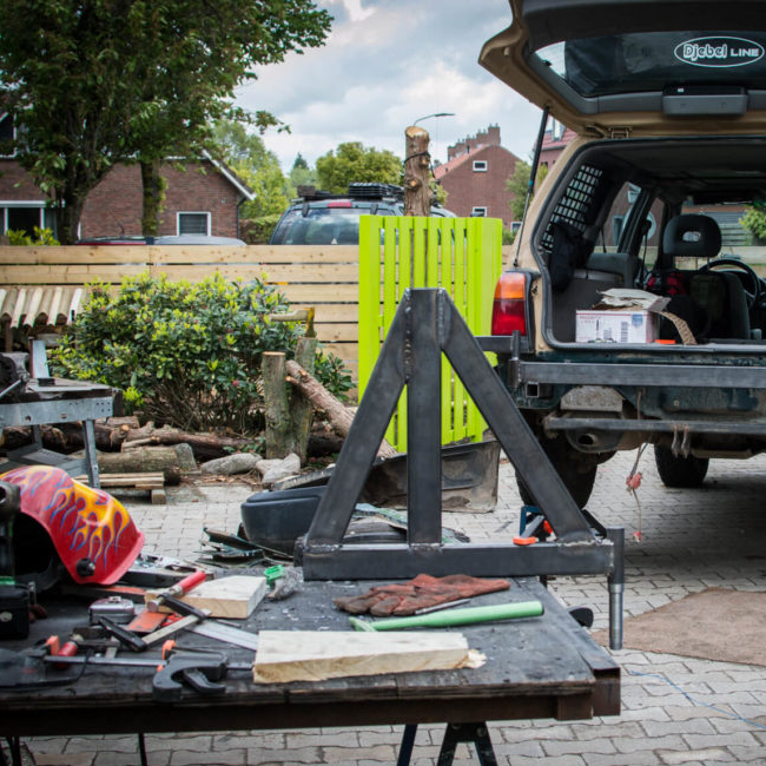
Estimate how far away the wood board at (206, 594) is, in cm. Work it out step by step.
Edge pixels: (144, 596), (265, 596)
Real span ~ 29.0 cm
Span in the image = 265 - 144 = 121 px
Focal length ~ 1220 px
Distance from the camera = focal length * real span / span in the image = 1220 * 29.0 / 121 = 292.4 cm
